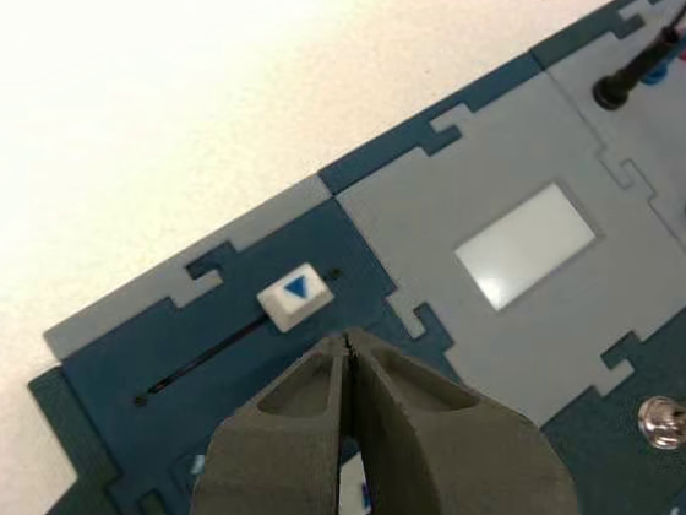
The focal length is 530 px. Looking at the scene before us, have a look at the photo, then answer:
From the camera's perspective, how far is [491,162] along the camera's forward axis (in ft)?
0.630

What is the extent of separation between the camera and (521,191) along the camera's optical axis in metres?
0.191

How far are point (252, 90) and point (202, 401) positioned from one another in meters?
0.181

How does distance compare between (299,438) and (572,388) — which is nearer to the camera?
(299,438)

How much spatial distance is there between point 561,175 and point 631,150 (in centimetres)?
3.2

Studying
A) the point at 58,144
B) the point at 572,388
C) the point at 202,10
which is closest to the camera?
the point at 572,388

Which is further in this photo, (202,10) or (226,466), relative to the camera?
(202,10)

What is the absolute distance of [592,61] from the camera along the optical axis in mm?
211

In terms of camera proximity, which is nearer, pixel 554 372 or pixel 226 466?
pixel 226 466

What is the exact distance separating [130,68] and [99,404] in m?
0.190

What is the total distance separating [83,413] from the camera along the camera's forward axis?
0.147 metres

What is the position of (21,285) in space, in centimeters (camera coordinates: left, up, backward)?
(14.7, -1.3, -23.3)

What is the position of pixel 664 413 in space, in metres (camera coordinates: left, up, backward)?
(-0.105, -0.052, -0.179)

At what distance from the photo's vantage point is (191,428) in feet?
0.497

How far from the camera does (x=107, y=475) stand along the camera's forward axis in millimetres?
144

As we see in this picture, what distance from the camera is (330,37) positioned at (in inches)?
11.59

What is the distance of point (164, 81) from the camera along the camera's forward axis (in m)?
0.271

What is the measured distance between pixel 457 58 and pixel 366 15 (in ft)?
0.186

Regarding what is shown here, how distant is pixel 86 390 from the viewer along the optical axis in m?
0.148

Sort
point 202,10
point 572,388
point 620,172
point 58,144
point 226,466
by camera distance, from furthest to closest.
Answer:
point 202,10 → point 58,144 → point 620,172 → point 572,388 → point 226,466

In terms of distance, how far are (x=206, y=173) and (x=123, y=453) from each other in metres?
0.152

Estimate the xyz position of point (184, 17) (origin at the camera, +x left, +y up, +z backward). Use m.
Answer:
(0.086, 0.129, -0.281)

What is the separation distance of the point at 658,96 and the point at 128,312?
0.210 m
